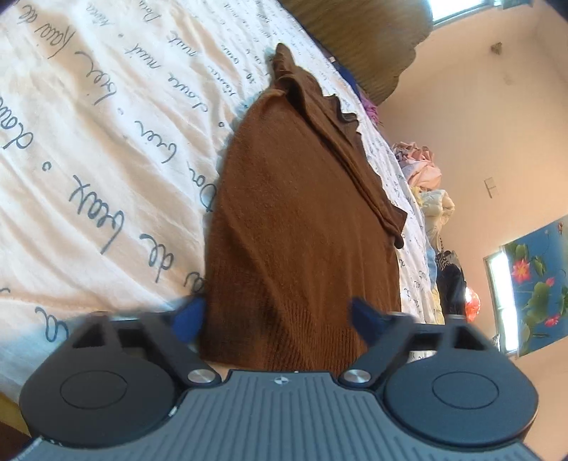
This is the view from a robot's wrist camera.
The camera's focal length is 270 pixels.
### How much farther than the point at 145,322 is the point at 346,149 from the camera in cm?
37.0 cm.

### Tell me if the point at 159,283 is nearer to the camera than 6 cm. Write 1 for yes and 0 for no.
0

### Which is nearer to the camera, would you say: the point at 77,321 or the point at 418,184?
The point at 77,321.

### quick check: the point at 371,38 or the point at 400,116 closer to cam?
The point at 371,38.

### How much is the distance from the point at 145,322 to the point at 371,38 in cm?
185.4 cm.

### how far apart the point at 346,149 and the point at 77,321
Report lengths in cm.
46.7 cm.

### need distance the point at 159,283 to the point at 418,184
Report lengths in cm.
127.7 cm.

